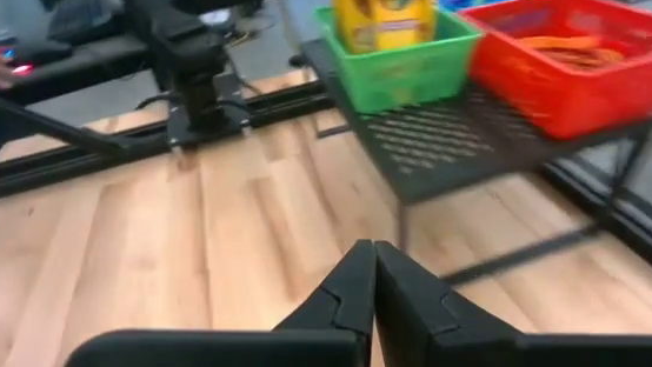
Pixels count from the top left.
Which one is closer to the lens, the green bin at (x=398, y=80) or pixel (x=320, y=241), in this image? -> green bin at (x=398, y=80)
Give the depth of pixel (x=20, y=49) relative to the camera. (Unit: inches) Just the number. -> 31.0
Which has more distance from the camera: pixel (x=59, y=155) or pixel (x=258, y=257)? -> pixel (x=59, y=155)
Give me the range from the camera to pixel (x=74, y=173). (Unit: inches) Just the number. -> 22.4
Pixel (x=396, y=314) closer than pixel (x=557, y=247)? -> Yes.
